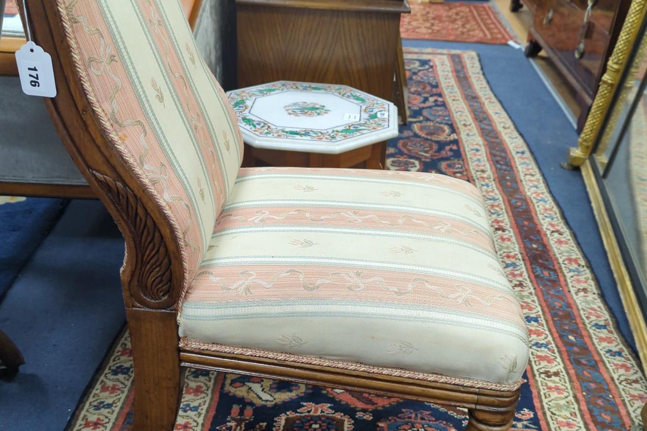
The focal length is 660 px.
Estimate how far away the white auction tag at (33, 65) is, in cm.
76.6
